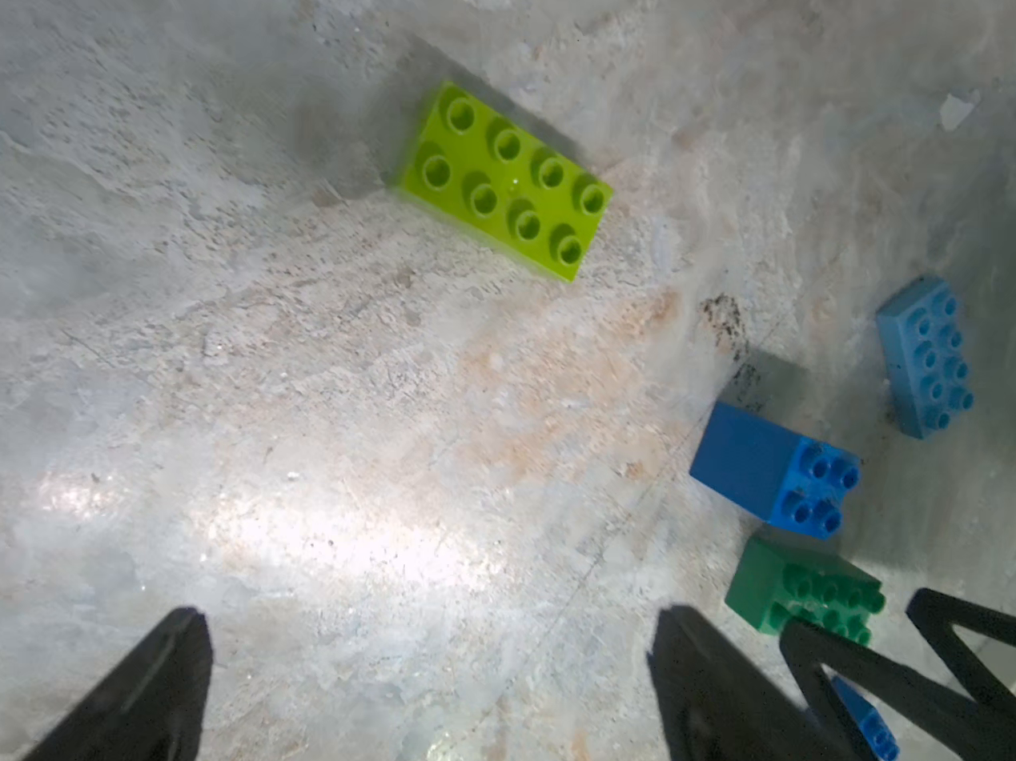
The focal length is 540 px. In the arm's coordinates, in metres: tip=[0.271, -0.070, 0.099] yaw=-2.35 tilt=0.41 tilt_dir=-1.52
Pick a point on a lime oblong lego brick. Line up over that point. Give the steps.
Lime oblong lego brick: at (485, 173)
Where the gripper would land: (353, 433)
Gap right in the image: about 0.039 m
Gap up in the image: about 0.079 m
Image right, in the arm's axes = (cos(yaw), sin(yaw)) = (cos(-2.35), sin(-2.35)) = (-0.703, -0.711)
Image up, in the arm's axes = (-sin(yaw), cos(yaw)) = (0.711, -0.703)
Move = gap right * image right + gap up * image up = 0.039 * (-0.703, -0.711) + 0.079 * (0.711, -0.703) = (0.029, -0.083) m
New position = tip + move = (0.271, -0.070) + (0.029, -0.083) = (0.300, -0.153) m
Length of the move = sqrt(0.029^2 + (-0.083)^2) = 0.088 m
Lined up to begin with (within 0.02 m)? 0.088 >= 0.02, so no
